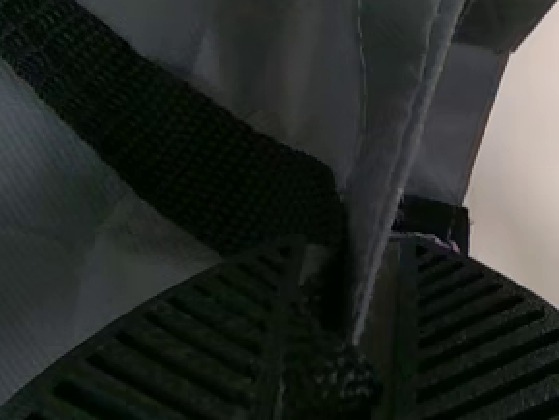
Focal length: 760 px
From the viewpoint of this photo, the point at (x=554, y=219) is 37 centimeters away.
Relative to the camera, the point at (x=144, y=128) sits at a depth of 17 centimeters.
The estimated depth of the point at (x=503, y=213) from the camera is 36 centimeters.
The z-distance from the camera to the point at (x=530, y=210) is 37 centimeters.
